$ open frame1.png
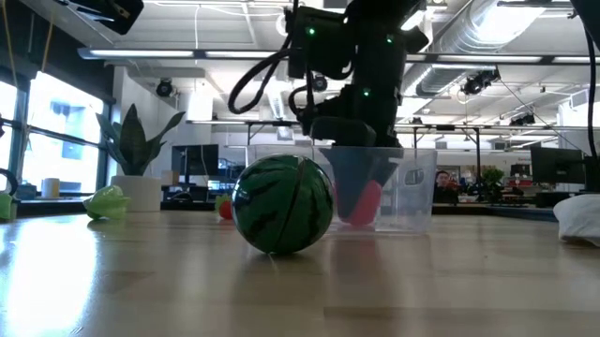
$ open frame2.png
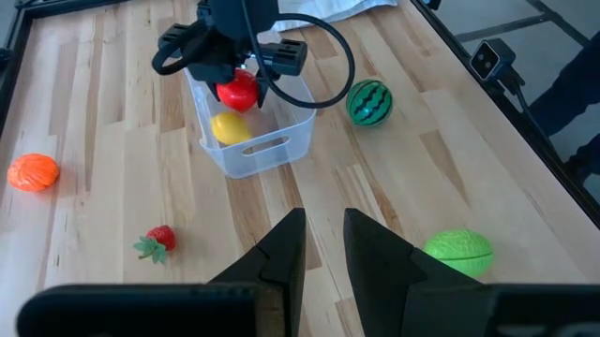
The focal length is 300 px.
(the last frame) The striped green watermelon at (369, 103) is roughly 6.0 centimeters across.
